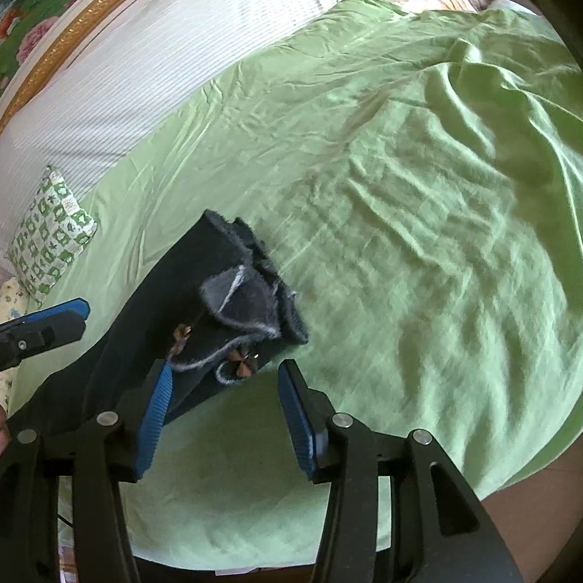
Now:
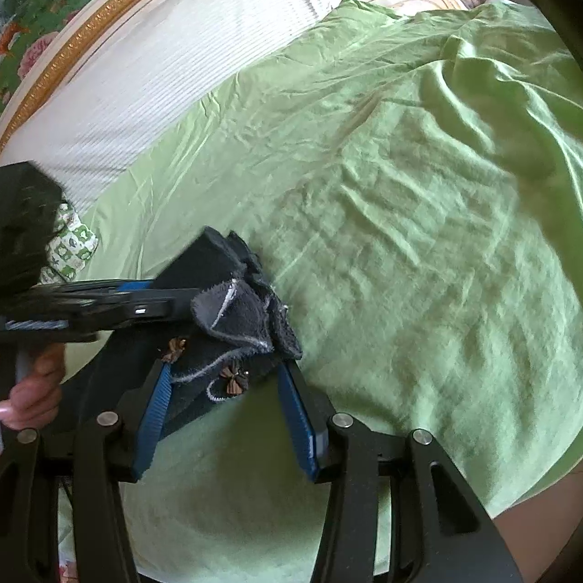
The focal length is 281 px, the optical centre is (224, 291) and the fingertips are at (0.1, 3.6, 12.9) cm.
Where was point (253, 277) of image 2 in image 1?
[262, 263]
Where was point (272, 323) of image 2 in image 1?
[282, 309]
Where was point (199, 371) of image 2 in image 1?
[206, 358]
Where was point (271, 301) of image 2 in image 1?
[279, 287]
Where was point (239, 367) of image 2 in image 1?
[248, 351]
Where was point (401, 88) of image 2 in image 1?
[407, 88]
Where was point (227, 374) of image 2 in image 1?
[236, 358]
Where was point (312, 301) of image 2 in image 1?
[322, 288]
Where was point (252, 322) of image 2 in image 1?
[261, 308]
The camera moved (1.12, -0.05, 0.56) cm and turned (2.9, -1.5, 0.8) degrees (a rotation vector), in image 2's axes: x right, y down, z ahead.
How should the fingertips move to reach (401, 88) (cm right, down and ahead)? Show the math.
Match in image 1: (407, 88)
Lens distortion: too large to triangulate
Estimated depth ≈ 13.3 cm
Right of the camera ≈ 12.9 cm
Down from the camera ≈ -14.9 cm
From the fingertips = (right, down, depth) - fingertips = (12.9, -14.9, 13.3) - (0.1, 3.6, 12.9) = (12.8, -18.5, 0.4) cm
Would the fingertips close on that exact spot? no
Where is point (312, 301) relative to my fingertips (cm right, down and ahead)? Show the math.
Match in image 1: (322, 288)
Lens distortion: too large to triangulate
Estimated depth ≈ 13.0 cm
Right of the camera = (x - centre x) × depth / focal length = (312 - 224) × 13.0 / 281 = 4.1 cm
Down from the camera = (y - centre y) × depth / focal length = (301 - 291) × 13.0 / 281 = 0.5 cm
From the fingertips = (right, down, depth) - fingertips = (4.1, 0.5, 13.0) - (0.1, 3.6, 12.9) = (4.0, -3.1, 0.1) cm
Would the fingertips close on that exact spot? no
